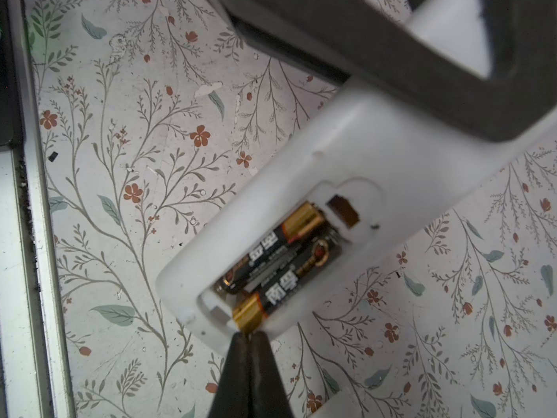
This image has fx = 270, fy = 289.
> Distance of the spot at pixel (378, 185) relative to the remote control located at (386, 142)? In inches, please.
It's about 0.5 in.
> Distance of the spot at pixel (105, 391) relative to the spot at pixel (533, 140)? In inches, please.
It's about 11.0 in.
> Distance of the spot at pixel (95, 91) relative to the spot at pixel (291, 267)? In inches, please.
It's about 9.6 in.
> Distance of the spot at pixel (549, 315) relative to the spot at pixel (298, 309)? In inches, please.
It's about 15.3 in.
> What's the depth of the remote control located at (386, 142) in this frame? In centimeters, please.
Looks like 7.5 cm.
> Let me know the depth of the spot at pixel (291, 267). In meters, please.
Roughly 0.088 m from the viewpoint.
